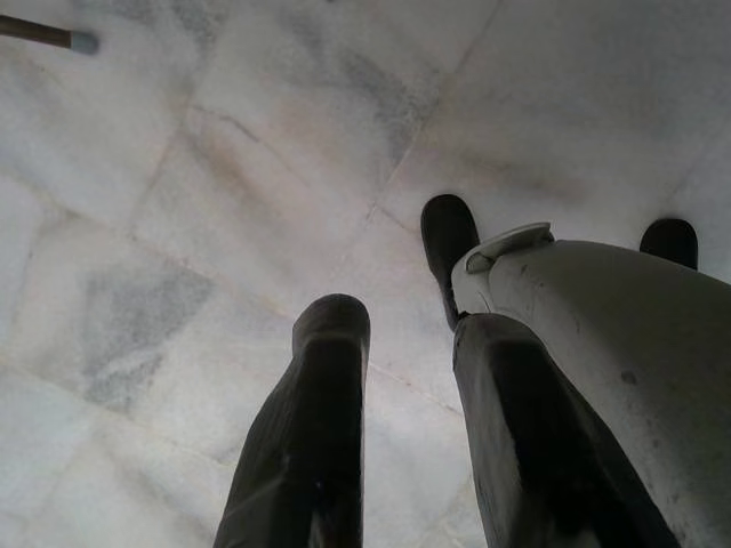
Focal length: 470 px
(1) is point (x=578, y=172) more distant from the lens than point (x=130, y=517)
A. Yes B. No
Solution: B
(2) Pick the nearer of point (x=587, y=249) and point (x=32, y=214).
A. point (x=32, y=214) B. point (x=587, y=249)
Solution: B
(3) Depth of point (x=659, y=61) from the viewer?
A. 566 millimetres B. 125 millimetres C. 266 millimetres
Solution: A
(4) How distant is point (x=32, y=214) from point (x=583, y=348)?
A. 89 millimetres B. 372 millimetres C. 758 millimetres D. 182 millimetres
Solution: C
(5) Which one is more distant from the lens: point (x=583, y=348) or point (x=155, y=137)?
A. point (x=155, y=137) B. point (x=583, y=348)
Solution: A
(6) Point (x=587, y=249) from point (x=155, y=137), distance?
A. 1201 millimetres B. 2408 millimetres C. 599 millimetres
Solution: C
